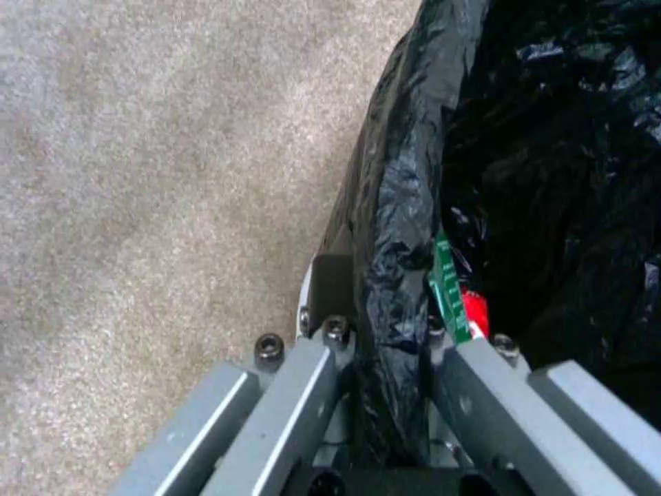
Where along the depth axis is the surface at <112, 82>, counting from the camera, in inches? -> 11.6 inches.
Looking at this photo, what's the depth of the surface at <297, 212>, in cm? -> 33.9 centimeters.
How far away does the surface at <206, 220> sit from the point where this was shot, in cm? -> 30.9 centimeters.
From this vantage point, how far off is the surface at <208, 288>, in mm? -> 304 millimeters.
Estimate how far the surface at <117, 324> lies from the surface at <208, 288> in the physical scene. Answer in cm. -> 7.6 centimeters.
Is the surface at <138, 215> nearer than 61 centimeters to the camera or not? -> Yes.
